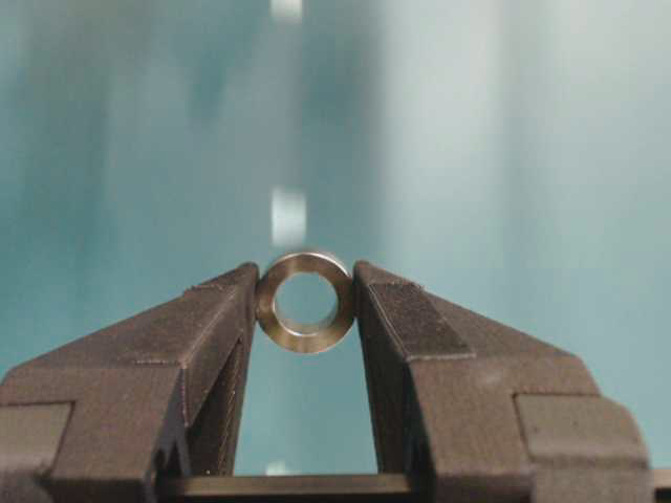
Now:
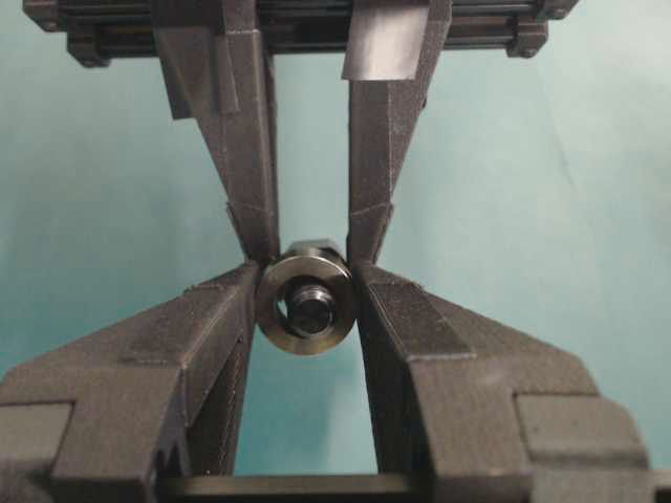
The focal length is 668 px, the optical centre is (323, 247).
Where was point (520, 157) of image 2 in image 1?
out of view
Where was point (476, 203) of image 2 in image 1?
out of view
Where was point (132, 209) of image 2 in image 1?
out of view
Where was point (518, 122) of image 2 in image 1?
out of view
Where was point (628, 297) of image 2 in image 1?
out of view
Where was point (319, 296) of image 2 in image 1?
moved
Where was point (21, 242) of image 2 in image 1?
out of view
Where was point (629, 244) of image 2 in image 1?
out of view
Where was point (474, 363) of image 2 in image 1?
on the gripper
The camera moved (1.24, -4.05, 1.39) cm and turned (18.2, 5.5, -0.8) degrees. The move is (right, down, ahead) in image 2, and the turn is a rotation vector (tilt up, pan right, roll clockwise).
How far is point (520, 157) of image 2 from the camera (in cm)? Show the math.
Match in image 1: out of view, so can't triangulate
Estimated depth ≈ 32.8 cm
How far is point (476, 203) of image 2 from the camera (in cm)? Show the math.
Match in image 1: out of view, so can't triangulate
Estimated depth ≈ 31.1 cm
